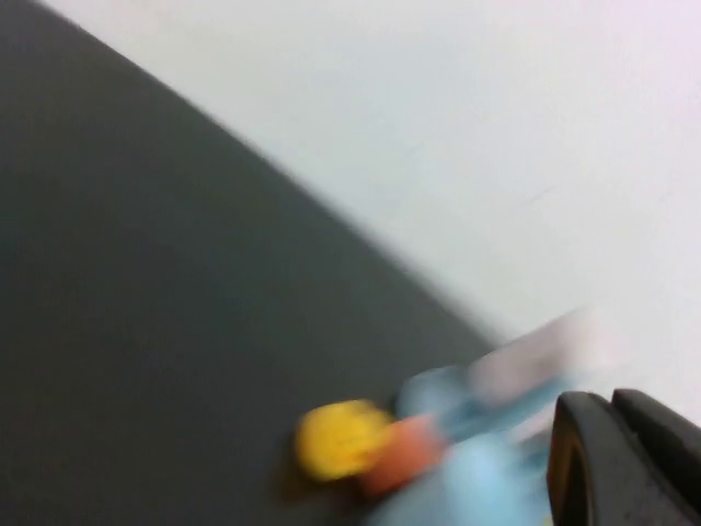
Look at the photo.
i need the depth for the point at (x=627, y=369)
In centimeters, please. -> About 97cm.
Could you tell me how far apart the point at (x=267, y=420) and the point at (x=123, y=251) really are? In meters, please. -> About 0.14m.
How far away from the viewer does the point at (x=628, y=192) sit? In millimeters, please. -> About 767mm.
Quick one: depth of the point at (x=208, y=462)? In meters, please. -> About 0.35m.
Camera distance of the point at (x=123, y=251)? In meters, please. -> About 0.42m.
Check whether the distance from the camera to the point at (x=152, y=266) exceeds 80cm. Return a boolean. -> False
